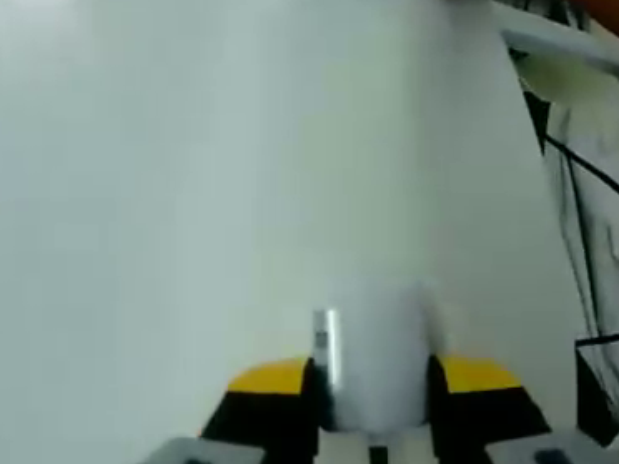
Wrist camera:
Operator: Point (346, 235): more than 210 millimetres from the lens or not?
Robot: Nope.
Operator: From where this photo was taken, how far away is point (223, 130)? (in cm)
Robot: 17.4 centimetres.
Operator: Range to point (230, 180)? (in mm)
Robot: 164 millimetres.
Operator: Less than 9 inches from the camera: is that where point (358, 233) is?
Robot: Yep.
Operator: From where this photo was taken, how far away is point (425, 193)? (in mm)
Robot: 152 millimetres.
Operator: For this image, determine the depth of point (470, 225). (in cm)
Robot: 14.5 centimetres.
